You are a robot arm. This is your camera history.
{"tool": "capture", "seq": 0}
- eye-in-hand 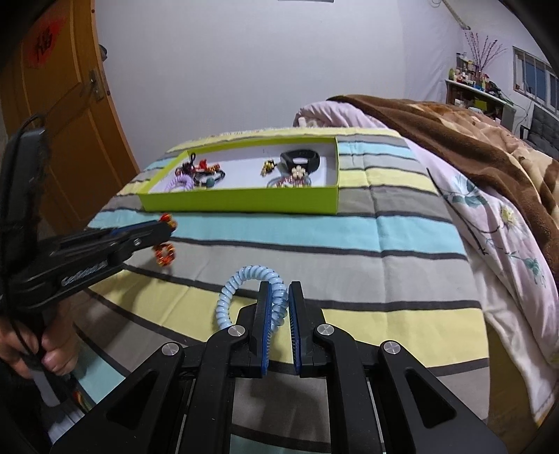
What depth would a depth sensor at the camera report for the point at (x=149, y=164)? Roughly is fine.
1.24 m
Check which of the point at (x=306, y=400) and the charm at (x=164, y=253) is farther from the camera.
The charm at (x=164, y=253)
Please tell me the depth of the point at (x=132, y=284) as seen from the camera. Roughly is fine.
0.19 m
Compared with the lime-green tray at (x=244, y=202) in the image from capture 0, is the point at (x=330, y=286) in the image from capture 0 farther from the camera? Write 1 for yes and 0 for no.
0
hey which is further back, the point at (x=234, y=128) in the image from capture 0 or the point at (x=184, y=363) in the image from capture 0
The point at (x=234, y=128) in the image from capture 0
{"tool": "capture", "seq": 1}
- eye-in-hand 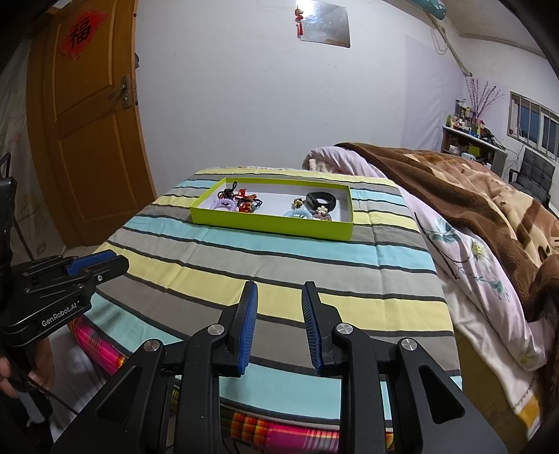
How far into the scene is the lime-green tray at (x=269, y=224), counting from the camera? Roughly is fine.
0.33 m
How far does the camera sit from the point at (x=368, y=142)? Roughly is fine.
1.55 m
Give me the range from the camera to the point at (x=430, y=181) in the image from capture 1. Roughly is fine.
0.58 m
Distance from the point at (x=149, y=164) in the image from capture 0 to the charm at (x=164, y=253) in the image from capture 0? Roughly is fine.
1.42 m
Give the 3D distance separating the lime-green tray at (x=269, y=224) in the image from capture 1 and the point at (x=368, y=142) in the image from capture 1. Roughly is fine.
1.62 m
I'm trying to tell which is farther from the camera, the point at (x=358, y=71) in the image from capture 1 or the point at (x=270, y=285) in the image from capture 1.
The point at (x=358, y=71) in the image from capture 1
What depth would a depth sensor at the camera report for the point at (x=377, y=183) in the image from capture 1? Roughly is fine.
0.51 m
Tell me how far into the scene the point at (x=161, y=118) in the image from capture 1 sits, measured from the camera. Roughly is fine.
1.12 m
